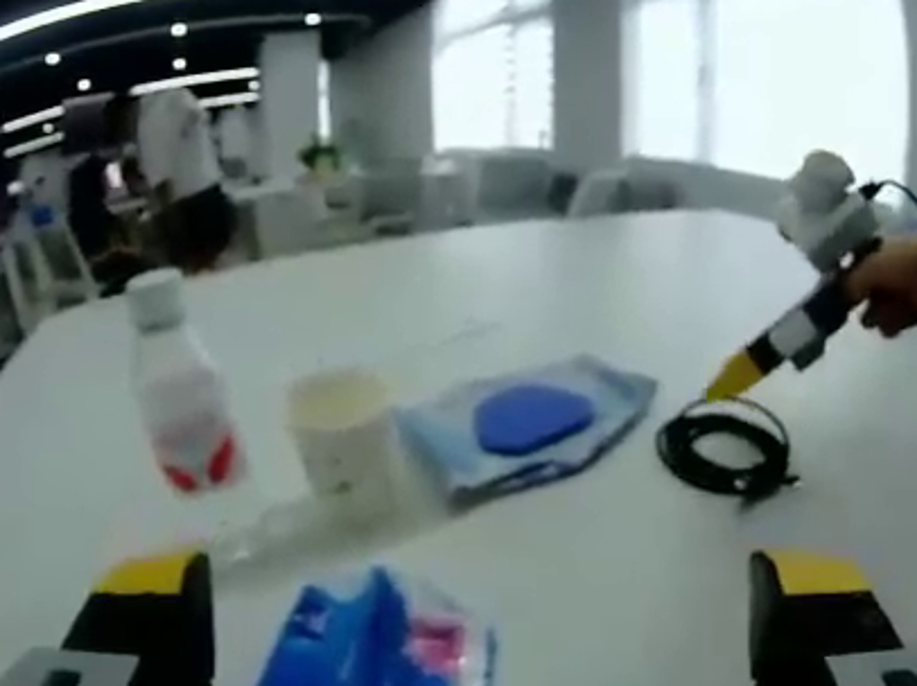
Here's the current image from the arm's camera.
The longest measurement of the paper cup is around 100 millimeters.
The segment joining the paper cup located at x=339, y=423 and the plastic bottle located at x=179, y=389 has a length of 94 millimeters.
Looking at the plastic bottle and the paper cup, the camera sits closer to the plastic bottle.
